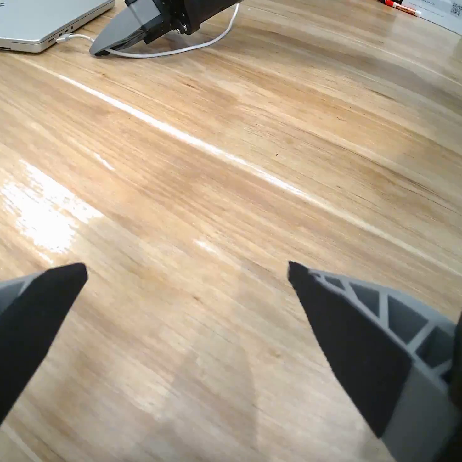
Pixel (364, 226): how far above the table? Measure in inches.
0.0 in
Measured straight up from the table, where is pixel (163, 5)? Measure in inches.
2.1 in
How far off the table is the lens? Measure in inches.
5.5 in
